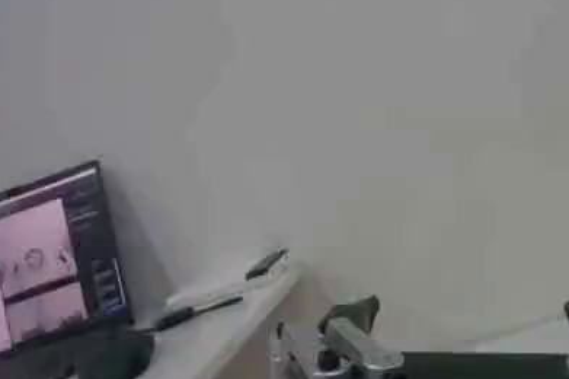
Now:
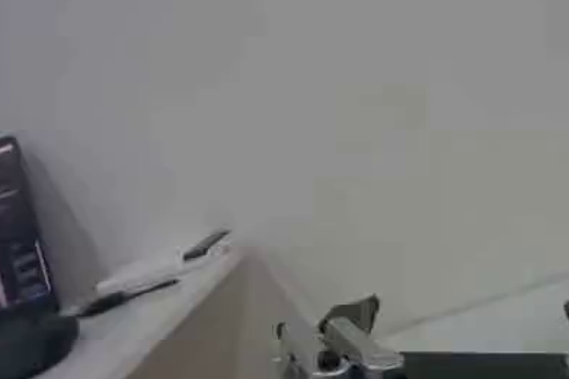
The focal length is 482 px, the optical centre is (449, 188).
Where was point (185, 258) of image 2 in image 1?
[247, 276]
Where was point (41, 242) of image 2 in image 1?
[118, 259]
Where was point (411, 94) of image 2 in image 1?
[464, 119]
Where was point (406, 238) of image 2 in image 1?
[458, 260]
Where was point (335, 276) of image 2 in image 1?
[388, 296]
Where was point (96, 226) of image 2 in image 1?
[166, 244]
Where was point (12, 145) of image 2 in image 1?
[95, 168]
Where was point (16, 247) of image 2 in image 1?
[97, 262]
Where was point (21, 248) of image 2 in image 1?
[100, 264]
